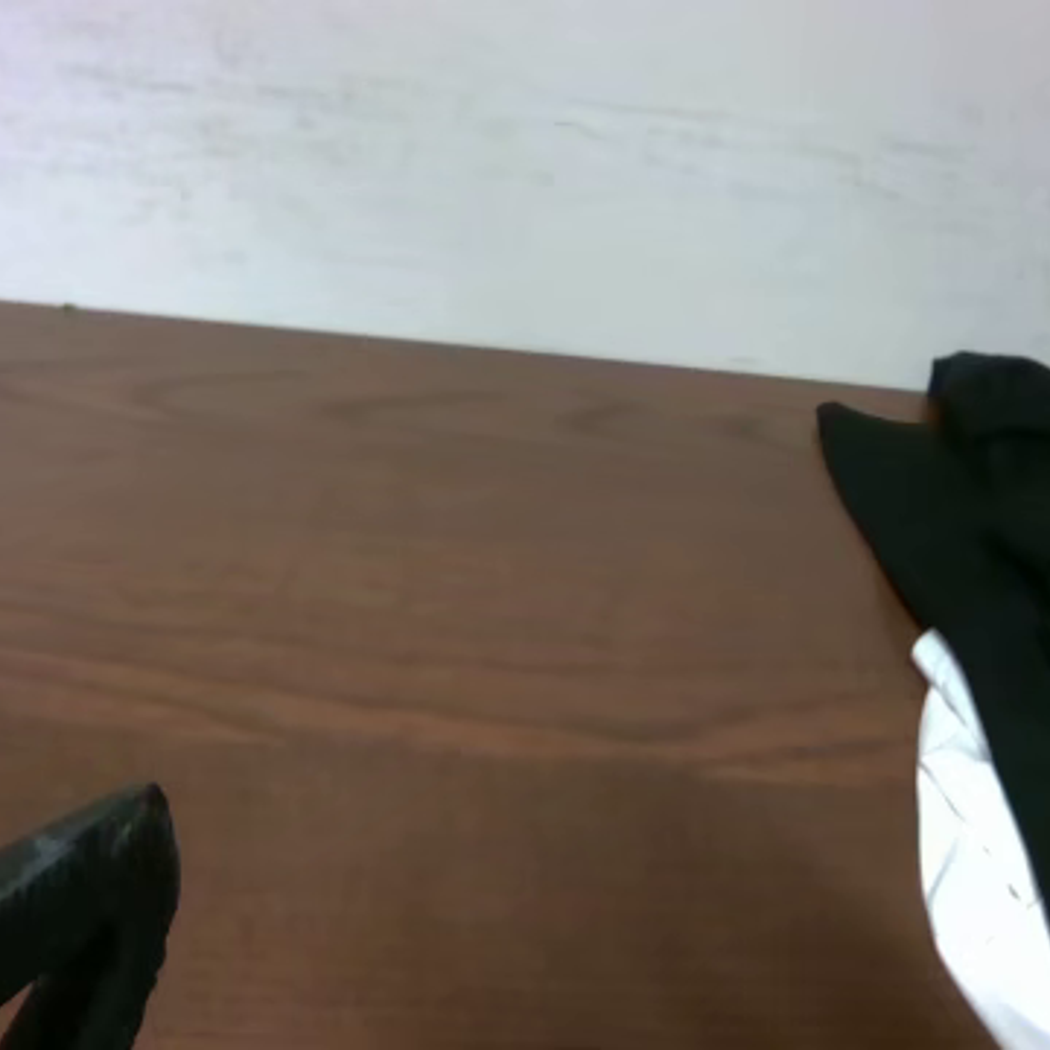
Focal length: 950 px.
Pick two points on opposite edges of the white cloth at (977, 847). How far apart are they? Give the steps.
Physical span: about 3.3 cm
Endpoints: (924, 864), (1019, 835)
Span in pixels = sqrt((1019 - 924)^2 + (864 - 835)^2) = 99 px
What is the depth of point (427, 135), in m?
0.532
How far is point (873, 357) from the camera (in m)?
0.610
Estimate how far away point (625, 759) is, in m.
0.328
